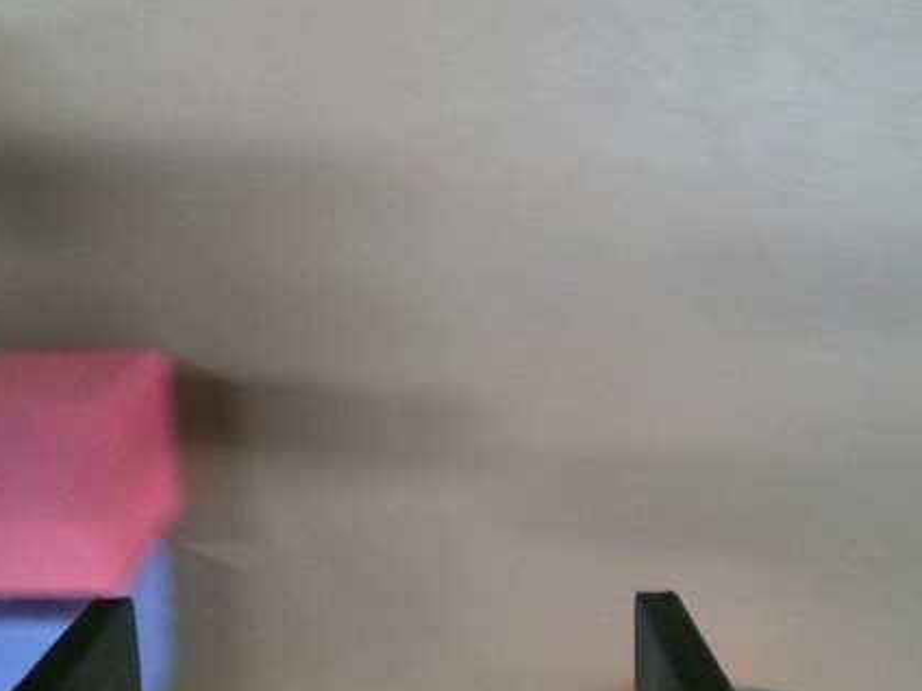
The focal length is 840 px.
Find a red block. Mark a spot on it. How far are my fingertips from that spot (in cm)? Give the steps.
Where the fingertips would meet: pixel (388, 605), depth ≈ 16.4 cm
Red block: pixel (40, 474), depth ≈ 24.5 cm
Ahead = object depth − fingertip depth = 24.5 − 16.4 = 8.1 cm
Right of the fingertips ≈ -10.7 cm
Down from the fingertips ≈ -0.8 cm
Total distance = √(ahead² + right² + down²) = √(8.1² + (-10.7)² + (-0.8)²) = 13.4 cm
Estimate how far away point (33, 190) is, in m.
0.28
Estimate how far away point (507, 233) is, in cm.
28.9
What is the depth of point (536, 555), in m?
0.32
